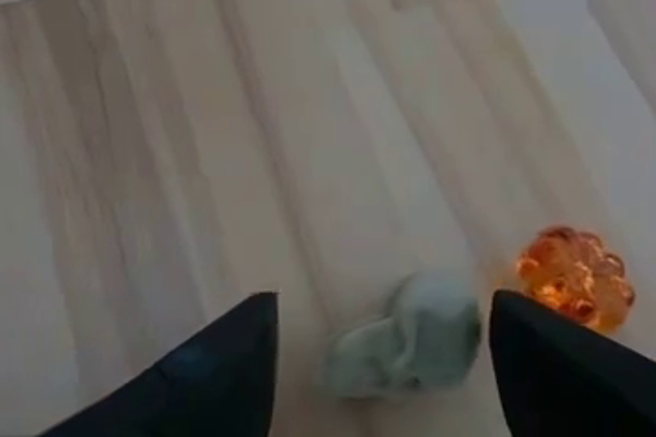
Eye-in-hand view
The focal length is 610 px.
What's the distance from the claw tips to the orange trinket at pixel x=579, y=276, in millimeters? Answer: around 43 millimeters
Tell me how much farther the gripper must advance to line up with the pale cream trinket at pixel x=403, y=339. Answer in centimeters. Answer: around 0.5 centimeters
